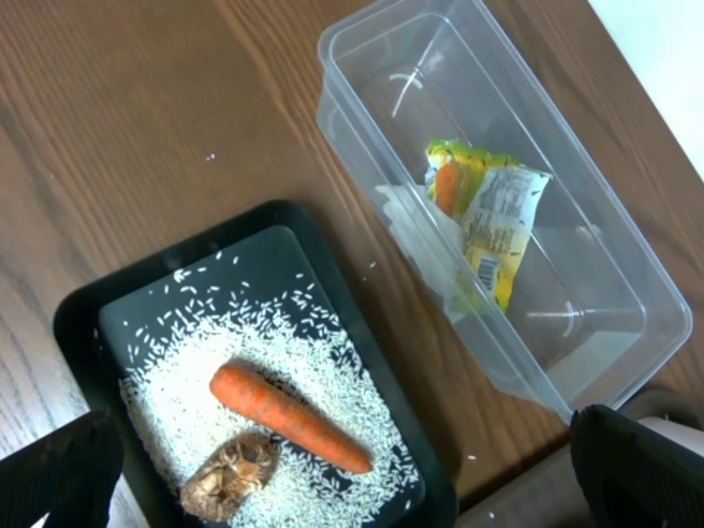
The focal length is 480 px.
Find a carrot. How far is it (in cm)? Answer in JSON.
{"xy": [242, 389], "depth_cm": 33.2}
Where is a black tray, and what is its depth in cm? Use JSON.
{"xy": [96, 357], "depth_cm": 33.7}
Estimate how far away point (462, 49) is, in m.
0.38
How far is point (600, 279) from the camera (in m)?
0.39
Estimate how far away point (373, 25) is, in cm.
33.5
